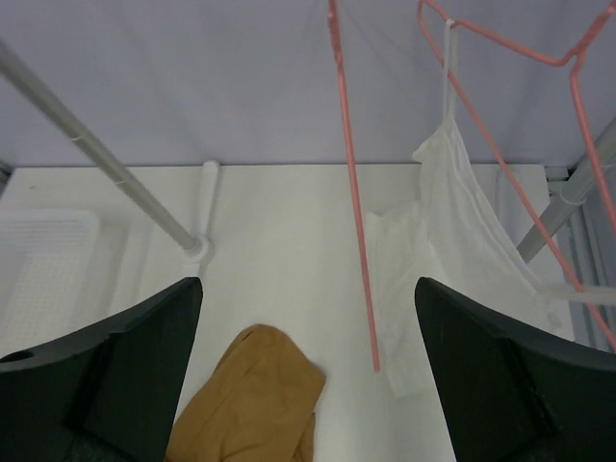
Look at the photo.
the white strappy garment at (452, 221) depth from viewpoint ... 494 mm
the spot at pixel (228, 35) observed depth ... 478 mm
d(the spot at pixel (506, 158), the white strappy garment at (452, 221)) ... 259 mm
